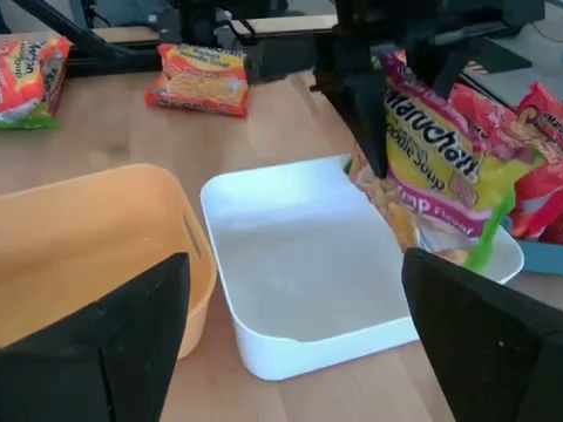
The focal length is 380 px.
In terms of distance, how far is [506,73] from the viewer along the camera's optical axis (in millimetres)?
2594

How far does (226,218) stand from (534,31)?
376.1cm

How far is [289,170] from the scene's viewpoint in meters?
0.360

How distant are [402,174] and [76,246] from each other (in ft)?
0.859

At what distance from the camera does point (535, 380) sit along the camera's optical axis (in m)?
0.066

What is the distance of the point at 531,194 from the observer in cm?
29.0

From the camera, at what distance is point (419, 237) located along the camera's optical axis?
254mm

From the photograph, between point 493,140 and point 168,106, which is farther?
point 168,106

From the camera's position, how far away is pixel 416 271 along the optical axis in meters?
0.102

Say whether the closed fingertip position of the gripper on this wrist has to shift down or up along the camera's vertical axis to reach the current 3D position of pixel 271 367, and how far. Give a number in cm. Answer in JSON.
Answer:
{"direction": "down", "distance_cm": 8.5}

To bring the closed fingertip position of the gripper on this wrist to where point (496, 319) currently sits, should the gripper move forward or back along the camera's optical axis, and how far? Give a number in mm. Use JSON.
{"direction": "back", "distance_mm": 36}

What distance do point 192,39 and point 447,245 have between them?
0.500 m

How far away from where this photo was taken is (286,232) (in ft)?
1.193

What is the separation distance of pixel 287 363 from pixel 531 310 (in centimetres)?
20.0

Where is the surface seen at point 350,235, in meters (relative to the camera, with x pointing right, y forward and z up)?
(0.064, 0.366, -0.022)

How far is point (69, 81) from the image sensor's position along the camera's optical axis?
1.782ft

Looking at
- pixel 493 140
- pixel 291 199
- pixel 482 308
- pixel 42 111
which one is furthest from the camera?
pixel 42 111

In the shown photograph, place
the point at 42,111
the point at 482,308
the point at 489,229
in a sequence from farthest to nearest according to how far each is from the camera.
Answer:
the point at 42,111
the point at 489,229
the point at 482,308

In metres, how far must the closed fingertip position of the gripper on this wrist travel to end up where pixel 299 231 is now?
0.256

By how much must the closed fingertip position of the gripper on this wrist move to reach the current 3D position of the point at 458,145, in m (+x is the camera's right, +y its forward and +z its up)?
(0.093, 0.107, 0.054)

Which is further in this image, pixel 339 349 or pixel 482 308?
pixel 339 349

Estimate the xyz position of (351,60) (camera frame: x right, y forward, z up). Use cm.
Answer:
(4.1, 23.2, 9.0)

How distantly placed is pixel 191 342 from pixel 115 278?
0.099 meters

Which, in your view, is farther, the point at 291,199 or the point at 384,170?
the point at 291,199

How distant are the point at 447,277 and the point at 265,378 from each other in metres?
0.208

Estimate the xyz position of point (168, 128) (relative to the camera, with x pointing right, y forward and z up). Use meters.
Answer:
(-0.142, 0.474, 0.104)

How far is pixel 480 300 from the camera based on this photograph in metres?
0.079
